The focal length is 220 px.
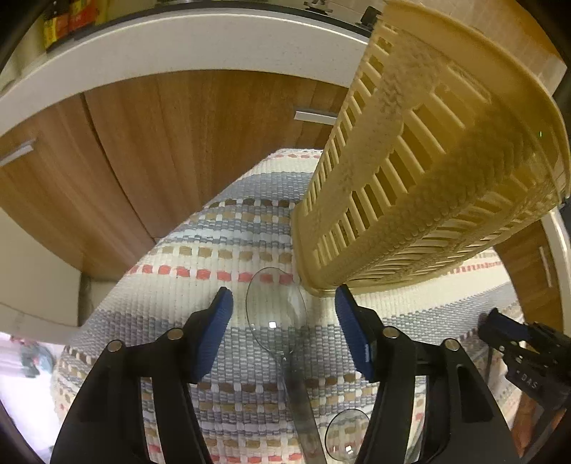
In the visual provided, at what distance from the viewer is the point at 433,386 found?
0.049 m

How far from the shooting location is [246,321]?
12.1cm

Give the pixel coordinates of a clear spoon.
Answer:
(276,314)

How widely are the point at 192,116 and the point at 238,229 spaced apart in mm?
134

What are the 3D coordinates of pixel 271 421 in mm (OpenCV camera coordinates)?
(-8, 110, 96)

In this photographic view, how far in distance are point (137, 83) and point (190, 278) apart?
17.7 centimetres

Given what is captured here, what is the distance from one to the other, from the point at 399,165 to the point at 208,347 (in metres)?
0.097

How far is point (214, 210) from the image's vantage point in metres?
0.152

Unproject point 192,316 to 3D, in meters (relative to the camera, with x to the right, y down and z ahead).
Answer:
(-0.041, 0.036, 0.087)

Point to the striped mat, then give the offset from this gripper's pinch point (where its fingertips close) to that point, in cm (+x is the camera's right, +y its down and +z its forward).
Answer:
[228, 250], offset (-3.6, -2.6, 0.6)

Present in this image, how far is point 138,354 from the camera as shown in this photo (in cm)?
6.2

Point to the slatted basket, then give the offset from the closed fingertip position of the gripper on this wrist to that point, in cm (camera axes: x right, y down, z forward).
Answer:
(421, 171), offset (3.9, -5.3, -7.8)

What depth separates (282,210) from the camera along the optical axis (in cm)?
15.7

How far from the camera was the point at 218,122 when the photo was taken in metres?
0.195

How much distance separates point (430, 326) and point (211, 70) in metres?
0.276

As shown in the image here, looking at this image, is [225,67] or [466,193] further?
[225,67]

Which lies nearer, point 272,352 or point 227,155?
point 272,352

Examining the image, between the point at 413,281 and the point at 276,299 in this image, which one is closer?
the point at 276,299

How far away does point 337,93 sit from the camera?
0.171 metres

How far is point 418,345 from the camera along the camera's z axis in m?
0.065
